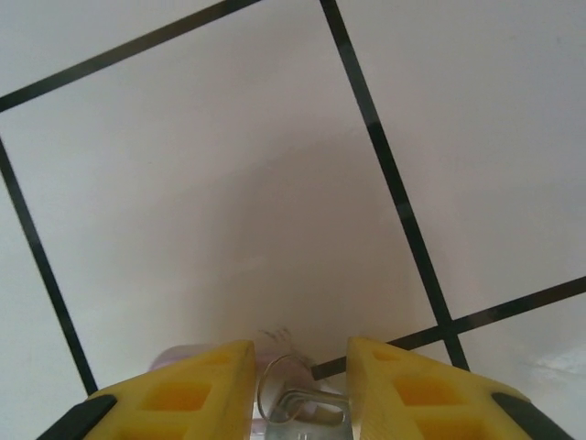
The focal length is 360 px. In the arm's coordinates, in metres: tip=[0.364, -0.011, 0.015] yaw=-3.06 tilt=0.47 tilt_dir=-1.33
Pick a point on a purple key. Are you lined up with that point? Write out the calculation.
Purple key: pixel (295, 401)
Where the gripper would land: (302, 350)
Offset right in the image ~ -0.001 m
Offset up in the image ~ -0.012 m
Image right, in the arm's axes = (cos(yaw), sin(yaw)) = (cos(-3.06), sin(-3.06)) = (-0.997, -0.082)
Image up, in the arm's axes = (-sin(yaw), cos(yaw)) = (0.082, -0.997)
Move = offset right * image right + offset up * image up = -0.001 * (-0.997, -0.082) + (-0.012) * (0.082, -0.997) = (0.000, 0.012) m
Target = tip + move = (0.364, -0.011) + (0.000, 0.012) = (0.364, 0.001) m
Length of the move = sqrt(0.000**2 + 0.012**2) = 0.012 m
Lined up (within 0.02 m)? 0.012 < 0.02, so yes
